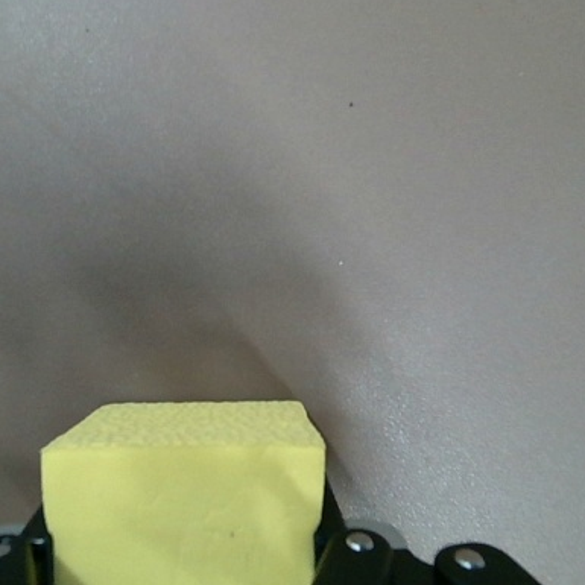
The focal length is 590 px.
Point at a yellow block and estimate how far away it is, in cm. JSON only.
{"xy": [181, 505], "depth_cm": 12.2}
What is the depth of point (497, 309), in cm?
17.8
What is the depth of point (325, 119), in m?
0.19
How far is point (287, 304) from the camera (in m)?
0.18
